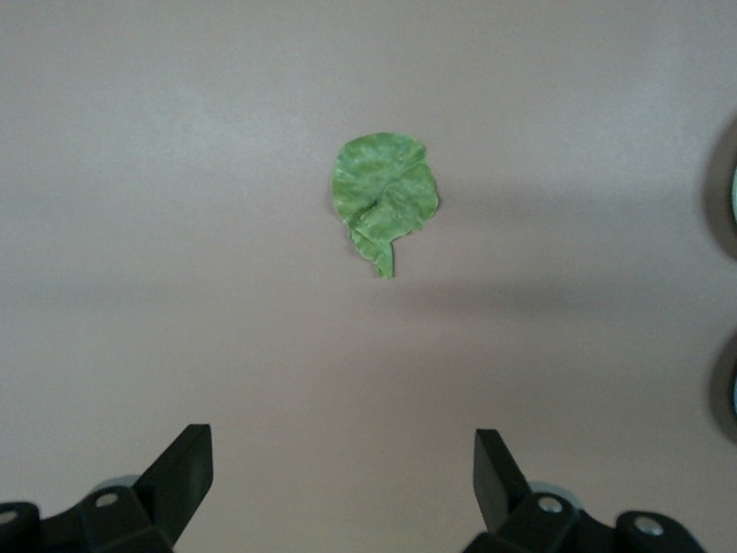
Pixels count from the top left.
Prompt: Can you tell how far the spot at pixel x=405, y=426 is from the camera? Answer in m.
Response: 0.519 m

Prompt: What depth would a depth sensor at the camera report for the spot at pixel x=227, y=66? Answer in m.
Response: 0.435 m

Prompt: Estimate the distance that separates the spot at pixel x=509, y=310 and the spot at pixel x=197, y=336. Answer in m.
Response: 0.347 m

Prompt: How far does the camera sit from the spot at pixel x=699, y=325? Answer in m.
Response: 0.488 m

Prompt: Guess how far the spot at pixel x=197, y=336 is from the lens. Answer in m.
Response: 0.498 m

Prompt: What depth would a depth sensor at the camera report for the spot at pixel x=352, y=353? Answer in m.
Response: 0.500 m

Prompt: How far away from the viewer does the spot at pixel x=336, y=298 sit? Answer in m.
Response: 0.487 m

